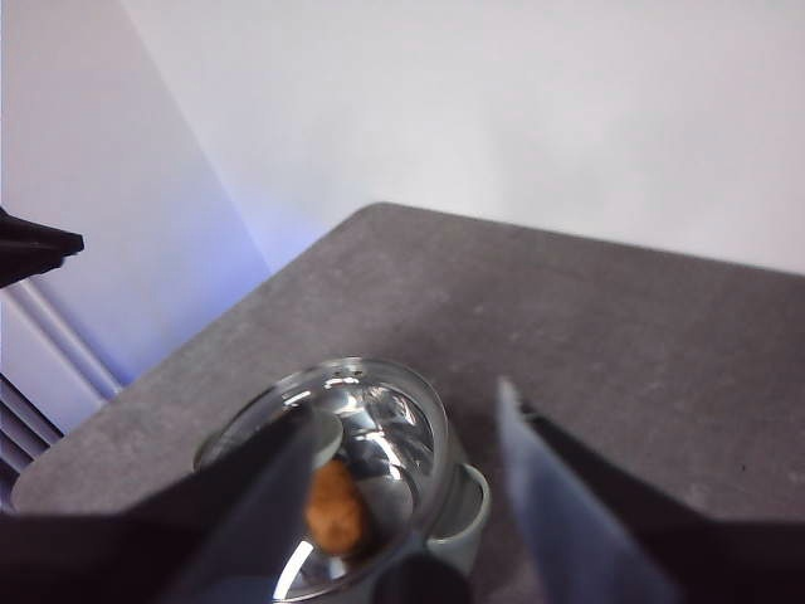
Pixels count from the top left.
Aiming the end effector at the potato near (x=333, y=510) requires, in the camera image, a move down.
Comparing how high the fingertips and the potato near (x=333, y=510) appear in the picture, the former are higher.
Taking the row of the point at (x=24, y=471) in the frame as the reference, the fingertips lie above it.
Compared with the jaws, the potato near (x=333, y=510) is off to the left.
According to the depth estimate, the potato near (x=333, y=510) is 481 mm from the camera.
